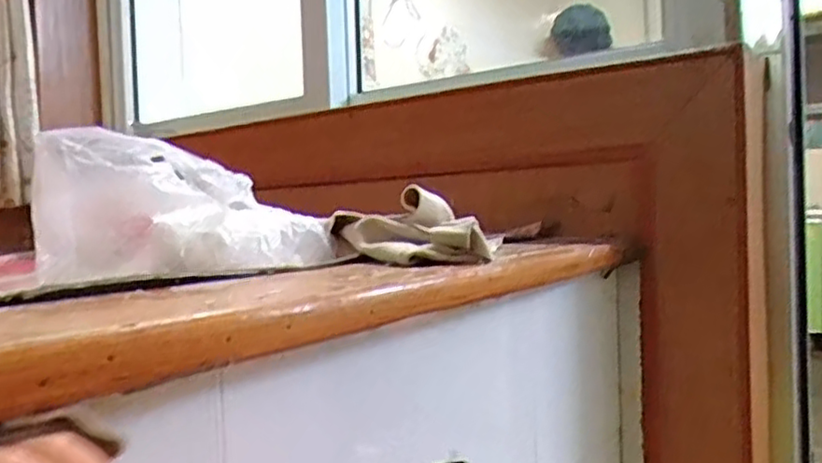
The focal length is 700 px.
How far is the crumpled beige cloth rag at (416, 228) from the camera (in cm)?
49.0
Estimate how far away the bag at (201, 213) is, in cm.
46.3
